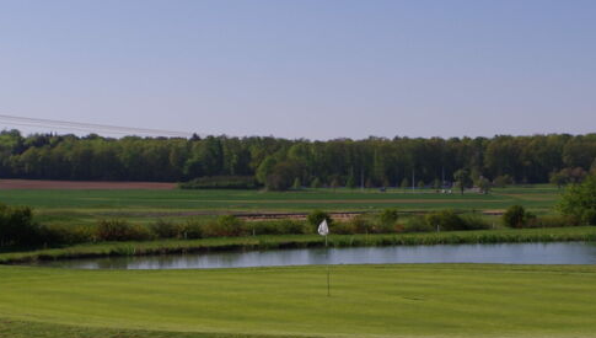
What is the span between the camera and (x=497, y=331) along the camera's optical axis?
21432 millimetres

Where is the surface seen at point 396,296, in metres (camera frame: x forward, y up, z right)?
(26.68, -3.28, 2.53)

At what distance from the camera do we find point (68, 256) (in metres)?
51.2

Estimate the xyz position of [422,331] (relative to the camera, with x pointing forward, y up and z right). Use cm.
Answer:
(2135, -334, 256)

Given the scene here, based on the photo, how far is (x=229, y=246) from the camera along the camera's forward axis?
194ft

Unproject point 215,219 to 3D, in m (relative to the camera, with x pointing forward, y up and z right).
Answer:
(68.82, -3.33, -5.34)

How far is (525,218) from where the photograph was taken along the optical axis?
73913 millimetres

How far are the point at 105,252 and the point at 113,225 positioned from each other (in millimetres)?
7207

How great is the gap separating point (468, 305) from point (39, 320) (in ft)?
32.9

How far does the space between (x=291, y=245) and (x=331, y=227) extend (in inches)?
202

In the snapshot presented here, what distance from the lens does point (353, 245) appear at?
61.9 metres

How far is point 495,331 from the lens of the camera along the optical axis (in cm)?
2143

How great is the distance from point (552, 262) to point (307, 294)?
25235 millimetres

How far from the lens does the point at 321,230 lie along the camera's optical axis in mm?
26552

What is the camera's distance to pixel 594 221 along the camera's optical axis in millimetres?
74961

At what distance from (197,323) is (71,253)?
30.7 m

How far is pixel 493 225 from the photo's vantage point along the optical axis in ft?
241
